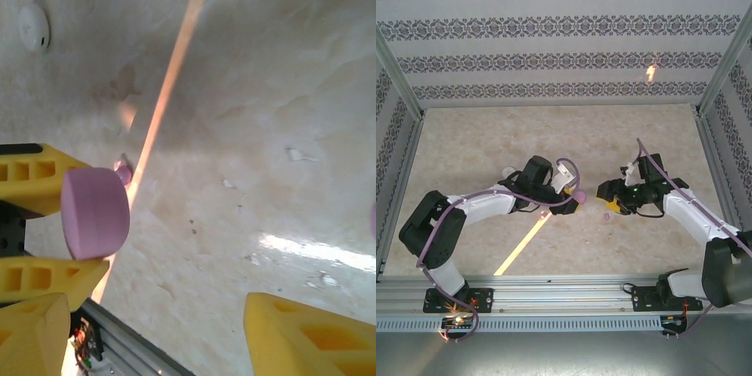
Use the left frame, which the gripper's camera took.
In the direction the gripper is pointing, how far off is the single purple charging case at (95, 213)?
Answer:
Roughly 0.042m
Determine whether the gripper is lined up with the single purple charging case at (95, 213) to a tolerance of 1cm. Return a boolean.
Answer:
False
